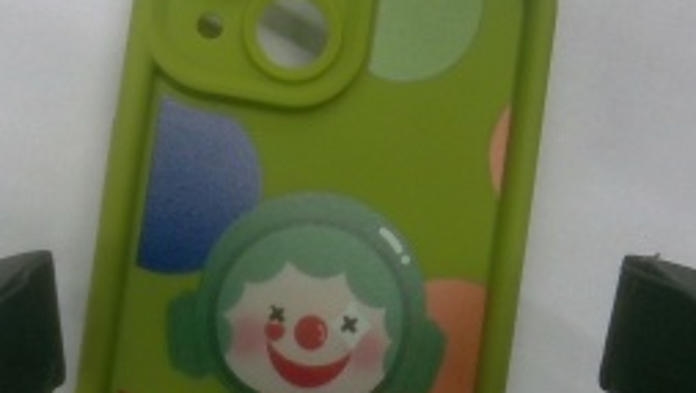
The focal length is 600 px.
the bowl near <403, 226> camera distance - no bowl in view
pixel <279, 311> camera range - 103 mm
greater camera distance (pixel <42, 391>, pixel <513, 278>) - pixel <513, 278>
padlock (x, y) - no padlock in view
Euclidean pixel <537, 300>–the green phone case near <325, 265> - 48 mm
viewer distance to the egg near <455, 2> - not in frame
